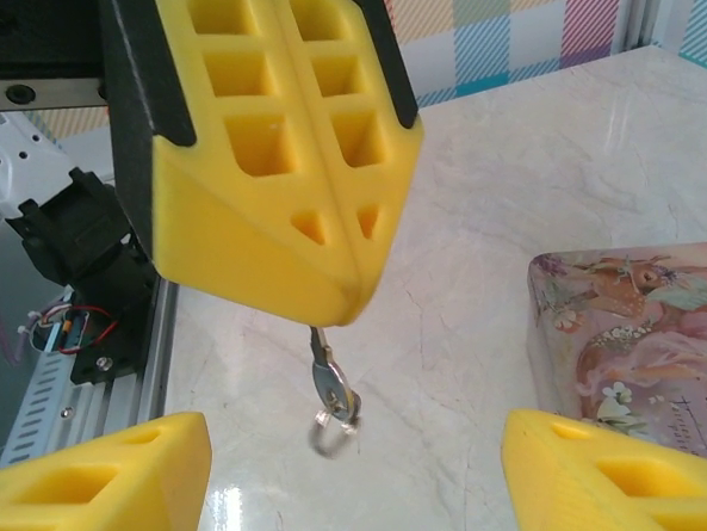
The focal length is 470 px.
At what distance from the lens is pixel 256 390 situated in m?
0.388

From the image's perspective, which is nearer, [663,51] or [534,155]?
[534,155]

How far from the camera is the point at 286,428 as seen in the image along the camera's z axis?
359 millimetres

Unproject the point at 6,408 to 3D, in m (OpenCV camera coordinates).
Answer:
(-0.320, 0.132, 0.426)

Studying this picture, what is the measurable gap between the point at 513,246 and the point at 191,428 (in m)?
0.411

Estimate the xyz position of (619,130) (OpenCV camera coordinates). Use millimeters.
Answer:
(314, -159, 550)

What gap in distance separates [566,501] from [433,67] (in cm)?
73.9

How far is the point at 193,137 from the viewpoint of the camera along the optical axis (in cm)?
6.8

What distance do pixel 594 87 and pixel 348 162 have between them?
2.197ft

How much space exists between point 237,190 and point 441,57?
0.727 metres

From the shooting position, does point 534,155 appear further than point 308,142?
Yes

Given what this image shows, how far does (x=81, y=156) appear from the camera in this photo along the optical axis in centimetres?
69.7

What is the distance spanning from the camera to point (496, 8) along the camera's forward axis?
678 millimetres

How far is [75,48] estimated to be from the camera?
0.101 meters

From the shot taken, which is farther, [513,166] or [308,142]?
[513,166]

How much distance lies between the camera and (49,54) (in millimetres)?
99

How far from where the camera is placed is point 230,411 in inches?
14.94
